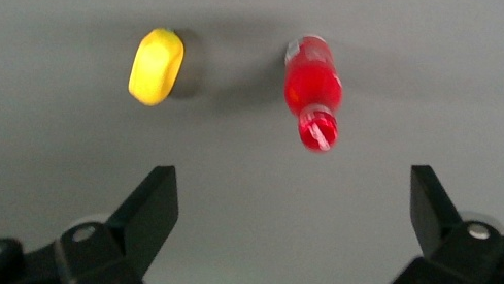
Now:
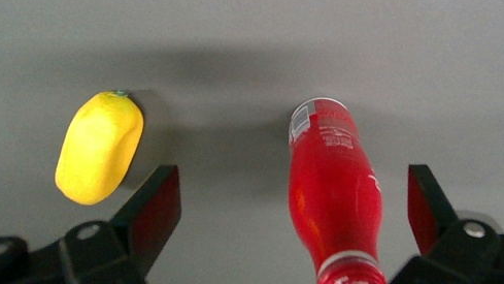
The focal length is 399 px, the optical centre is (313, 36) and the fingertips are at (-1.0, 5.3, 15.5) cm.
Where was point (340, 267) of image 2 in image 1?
[310, 111]
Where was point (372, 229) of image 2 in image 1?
[333, 101]
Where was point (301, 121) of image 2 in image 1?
[293, 49]
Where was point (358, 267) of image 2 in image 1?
[321, 113]
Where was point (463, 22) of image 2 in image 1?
out of view
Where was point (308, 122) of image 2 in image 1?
[298, 49]
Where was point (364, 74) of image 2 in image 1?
[339, 20]
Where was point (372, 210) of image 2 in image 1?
[334, 92]
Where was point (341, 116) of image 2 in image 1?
[320, 45]
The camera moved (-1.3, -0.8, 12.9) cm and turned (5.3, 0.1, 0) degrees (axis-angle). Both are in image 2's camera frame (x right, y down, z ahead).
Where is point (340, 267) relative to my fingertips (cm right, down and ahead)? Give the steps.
In image 1: (310, 111)
Lens distortion: small
Without the rotation = (310, 111) rotated by (-5.3, -0.1, 0) degrees = (309, 150)
Shift in y = 150 - 267 = -117 px
Pixels from centre = 150 - 36 = 114 px
Depth = (focal length * move down - pixels from centre * move ahead) / shift = (399 * (-0.8) - 114 * 12.9) / (-117) = (-319.2 - 1470.6) / (-117) = -1789.8 / (-117) = 15.3 cm
Right of the camera = (x - centre x) * depth / focal length = (340 - 313) * 15.3 / 399 = 1.0 cm
Down from the camera = (y - centre y) * depth / focal length = (267 - 36) * 15.3 / 399 = 8.9 cm
Offset = (right, down, depth) - fingertips = (1.0, 8.9, 15.3) - (-1.0, 5.3, 15.5) = (2.0, 3.6, -0.2) cm
Between the fingers? no
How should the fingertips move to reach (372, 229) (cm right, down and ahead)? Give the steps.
In image 1: (333, 101)
Lens distortion: small
Without the rotation = (333, 101) rotated by (-5.3, -0.1, 0) degrees = (333, 140)
Shift in y = 140 - 229 = -89 px
Pixels from centre = 140 - 36 = 104 px
Depth = (focal length * move down - pixels from centre * move ahead) / shift = (399 * (-0.8) - 104 * 12.9) / (-89) = (-319.2 - 1341.6) / (-89) = -1660.8 / (-89) = 18.7 cm
Right of the camera = (x - centre x) * depth / focal length = (372 - 313) * 18.7 / 399 = 2.8 cm
Down from the camera = (y - centre y) * depth / focal length = (229 - 36) * 18.7 / 399 = 9.0 cm
Offset = (right, down, depth) - fingertips = (2.8, 9.0, 18.7) - (-1.0, 5.3, 15.5) = (3.8, 3.7, 3.2) cm
Between the fingers? no
